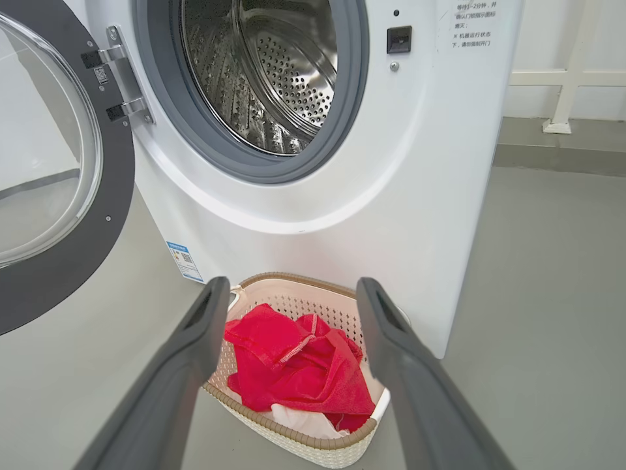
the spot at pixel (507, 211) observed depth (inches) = 31.4
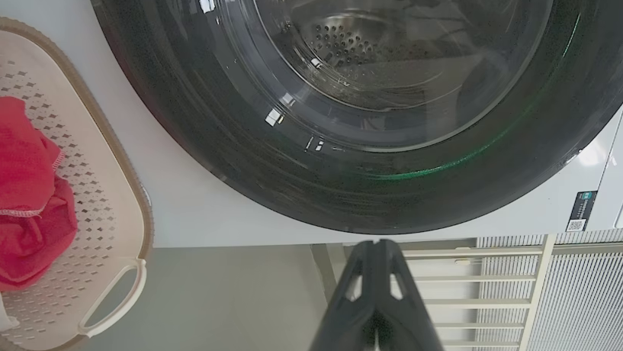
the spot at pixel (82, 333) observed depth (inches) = 15.7
